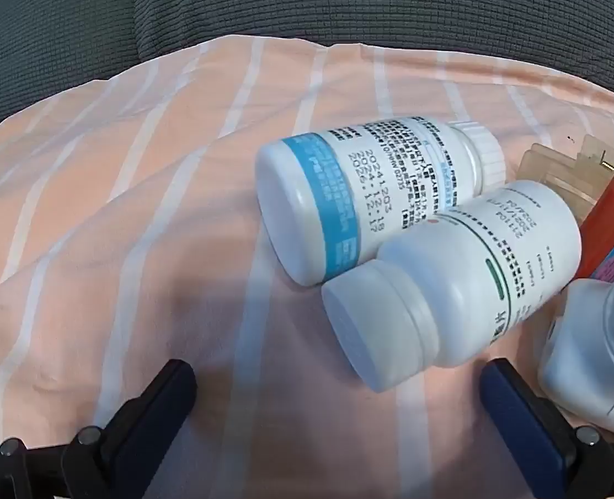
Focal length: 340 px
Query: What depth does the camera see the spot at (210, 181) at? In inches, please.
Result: It's 6.4 in away.
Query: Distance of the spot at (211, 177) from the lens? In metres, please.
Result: Its depth is about 0.165 m.
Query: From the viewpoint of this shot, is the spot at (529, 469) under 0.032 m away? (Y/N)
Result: N.
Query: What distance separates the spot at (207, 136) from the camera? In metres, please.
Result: About 0.197 m from the camera.
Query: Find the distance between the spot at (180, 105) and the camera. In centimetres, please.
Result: Approximately 21.1 cm.
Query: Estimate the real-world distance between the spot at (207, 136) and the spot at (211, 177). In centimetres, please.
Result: That's roughly 4.8 cm.
